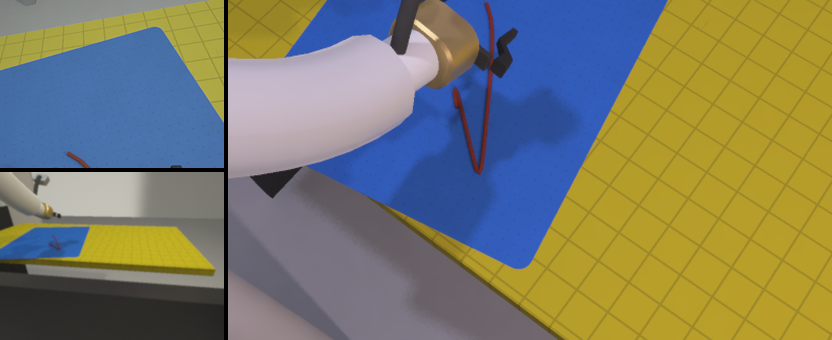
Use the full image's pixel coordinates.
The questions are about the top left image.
Q1. Order the surface at (77, 59) and the surface at (148, 140) by distance to the camera: which is closest?
A1. The surface at (148, 140)

Q2. Find out if the surface at (192, 164) is farther than 41 cm from the camera
Answer yes or no.
A2. No

Q3. Is the distance from the camera to the surface at (147, 42) smaller than the distance from the camera to the surface at (209, 85)? Answer yes or no.
A3. No

